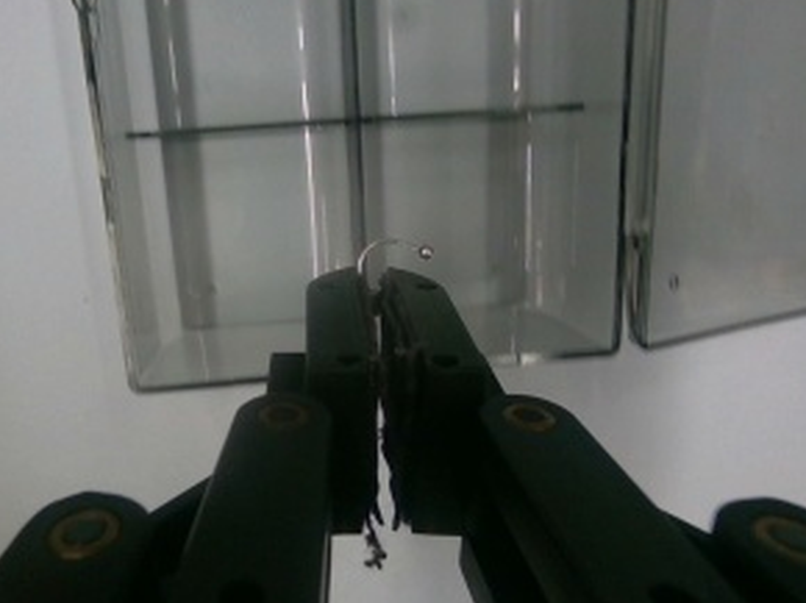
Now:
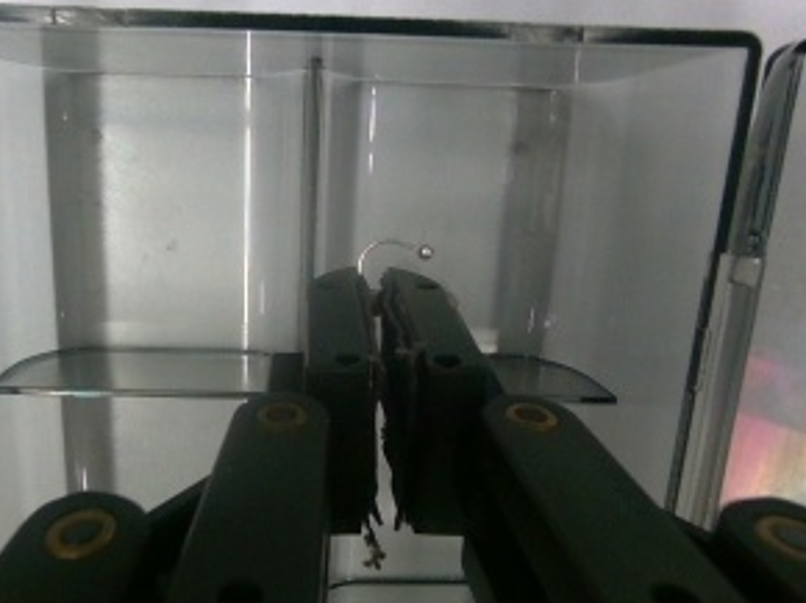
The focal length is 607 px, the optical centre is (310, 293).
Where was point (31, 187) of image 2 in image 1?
out of view
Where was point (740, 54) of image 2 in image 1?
out of view
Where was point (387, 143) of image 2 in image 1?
out of view
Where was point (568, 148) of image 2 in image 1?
out of view
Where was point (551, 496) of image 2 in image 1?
on the gripper
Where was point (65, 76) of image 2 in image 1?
out of view
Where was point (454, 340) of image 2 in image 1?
on the gripper
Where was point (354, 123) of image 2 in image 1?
out of view
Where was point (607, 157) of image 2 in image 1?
out of view
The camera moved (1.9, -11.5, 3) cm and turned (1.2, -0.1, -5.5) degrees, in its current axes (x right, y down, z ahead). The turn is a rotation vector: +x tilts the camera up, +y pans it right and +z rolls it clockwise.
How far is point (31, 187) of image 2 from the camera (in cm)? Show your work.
Same point in image 1: out of view, so can't triangulate
Estimated depth ≈ 12.7 cm
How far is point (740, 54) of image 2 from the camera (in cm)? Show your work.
Same point in image 1: out of view, so can't triangulate
Estimated depth ≈ 8.2 cm
